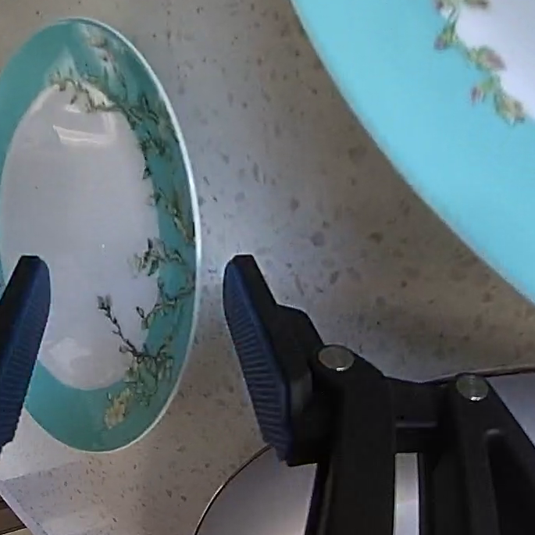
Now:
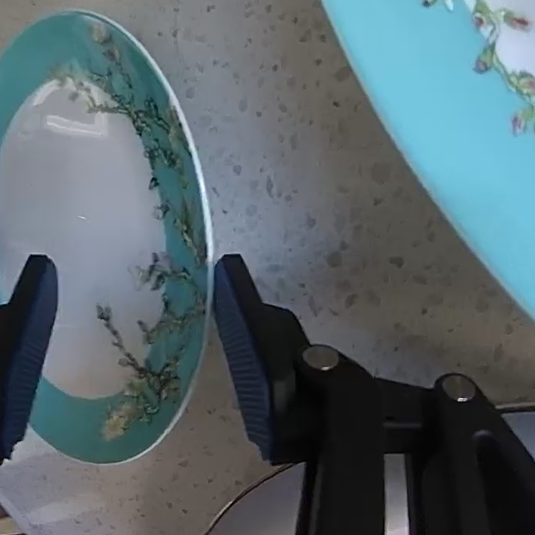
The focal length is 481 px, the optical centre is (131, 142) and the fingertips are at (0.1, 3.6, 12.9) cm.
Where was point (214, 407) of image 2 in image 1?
[210, 391]
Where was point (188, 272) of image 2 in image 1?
[179, 254]
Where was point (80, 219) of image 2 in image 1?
[82, 214]
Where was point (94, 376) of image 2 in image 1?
[96, 366]
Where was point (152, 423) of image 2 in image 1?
[149, 406]
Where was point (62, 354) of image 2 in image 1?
[65, 348]
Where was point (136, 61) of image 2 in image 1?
[129, 61]
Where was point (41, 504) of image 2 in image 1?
[46, 502]
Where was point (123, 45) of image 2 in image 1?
[117, 48]
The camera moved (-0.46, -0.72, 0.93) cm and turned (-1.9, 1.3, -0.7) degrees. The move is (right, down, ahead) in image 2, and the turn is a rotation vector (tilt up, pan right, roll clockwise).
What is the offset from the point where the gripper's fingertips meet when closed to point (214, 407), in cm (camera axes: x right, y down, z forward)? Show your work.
Same point in image 1: (210, 391)
Lens distortion: too large to triangulate
Depth by eye: about 13.2 cm
Right of the camera: about 2.6 cm
Down from the camera: about 8.3 cm
Offset = (right, down, depth) - fingertips = (2.6, 8.3, 13.2) - (0.1, 3.6, 12.9) = (2.5, 4.7, 0.3) cm
Between the fingers? no
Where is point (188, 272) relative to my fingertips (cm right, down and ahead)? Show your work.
Same point in image 1: (179, 254)
Lens distortion: too large to triangulate
Depth by eye: about 14.0 cm
Right of the camera = (x - centre x) * depth / focal length = (188 - 131) * 14.0 / 481 = 1.7 cm
Down from the camera = (y - centre y) * depth / focal length = (272 - 142) * 14.0 / 481 = 3.8 cm
Offset = (right, down, depth) - fingertips = (1.7, 3.8, 14.0) - (0.1, 3.6, 12.9) = (1.6, 0.2, 1.1) cm
Between the fingers? maybe
